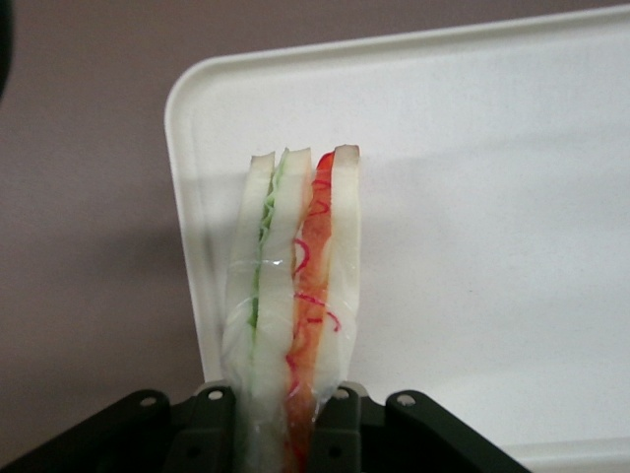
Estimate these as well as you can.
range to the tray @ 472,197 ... 22.2 centimeters
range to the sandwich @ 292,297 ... 13.5 centimeters
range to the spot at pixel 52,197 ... 23.1 centimeters
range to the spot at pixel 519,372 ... 23.5 centimeters
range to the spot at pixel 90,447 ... 9.3 centimeters
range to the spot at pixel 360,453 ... 8.7 centimeters
